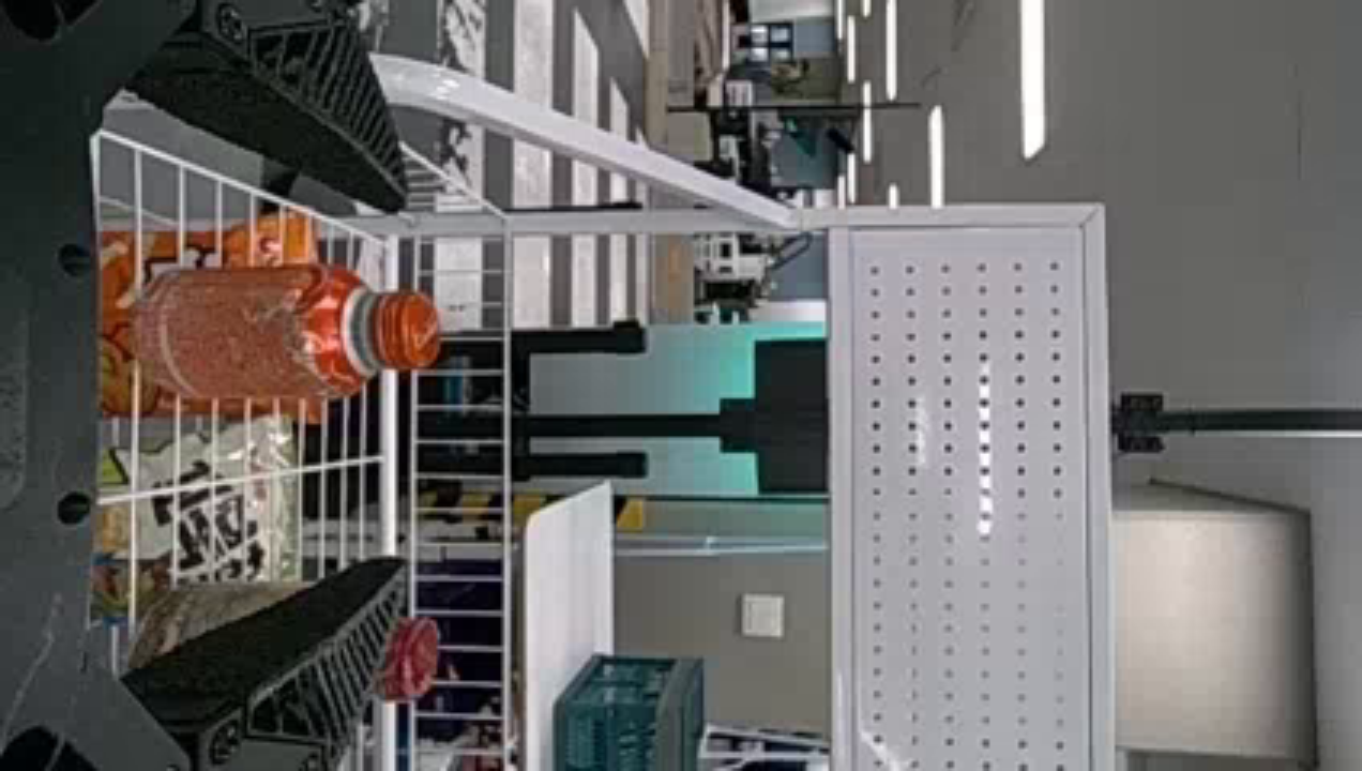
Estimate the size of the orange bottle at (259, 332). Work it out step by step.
Physical size ≈ 13.4 cm
Endpoints: (136, 332), (438, 332)
Size in the image = 438 - 136 = 302 px
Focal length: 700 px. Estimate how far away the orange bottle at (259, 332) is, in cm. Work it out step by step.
Depth = focal length * physical size / size in the image = 700 * 13.4 / 302 = 31.1 cm
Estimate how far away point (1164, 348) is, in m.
2.56
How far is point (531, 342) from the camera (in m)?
1.75
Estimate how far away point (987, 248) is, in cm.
49.2
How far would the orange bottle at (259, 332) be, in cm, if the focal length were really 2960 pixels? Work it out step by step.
Depth = focal length * physical size / size in the image = 2960 * 13.4 / 302 = 131.3 cm
